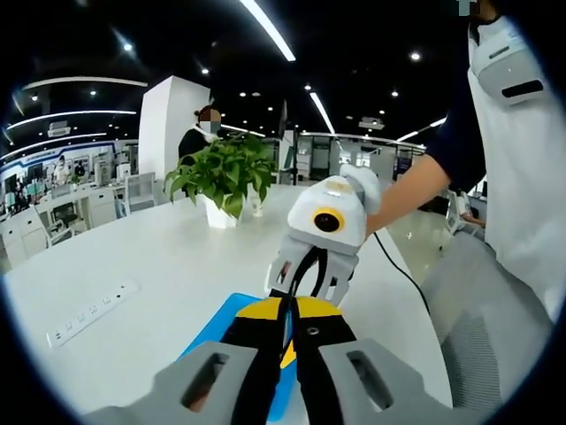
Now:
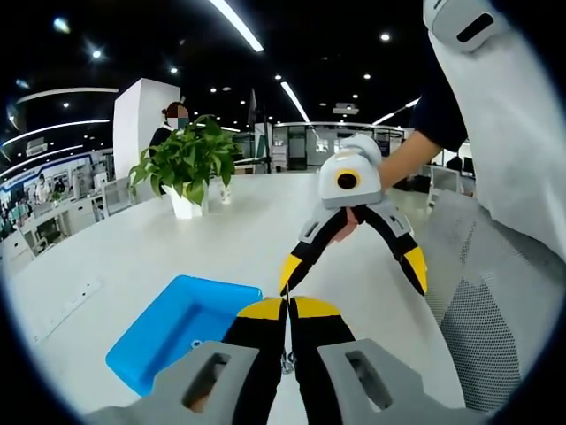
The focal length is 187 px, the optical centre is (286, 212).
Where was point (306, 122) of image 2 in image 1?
[331, 133]
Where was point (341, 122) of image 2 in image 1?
[366, 136]
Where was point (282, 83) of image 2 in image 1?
[311, 94]
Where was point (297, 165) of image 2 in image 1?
[319, 175]
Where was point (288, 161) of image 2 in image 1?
[311, 171]
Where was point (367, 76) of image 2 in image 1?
[395, 93]
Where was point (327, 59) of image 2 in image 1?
[356, 72]
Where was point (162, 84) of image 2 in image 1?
[192, 84]
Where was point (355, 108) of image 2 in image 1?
[381, 123]
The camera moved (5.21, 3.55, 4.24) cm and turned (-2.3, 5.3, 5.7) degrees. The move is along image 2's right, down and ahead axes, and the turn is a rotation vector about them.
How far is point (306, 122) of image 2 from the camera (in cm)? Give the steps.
Same point in image 1: (331, 133)
Lens distortion: too large to triangulate
Depth ≈ 521.7 cm
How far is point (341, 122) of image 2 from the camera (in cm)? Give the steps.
Same point in image 1: (366, 136)
Lens distortion: too large to triangulate
Depth ≈ 512.1 cm
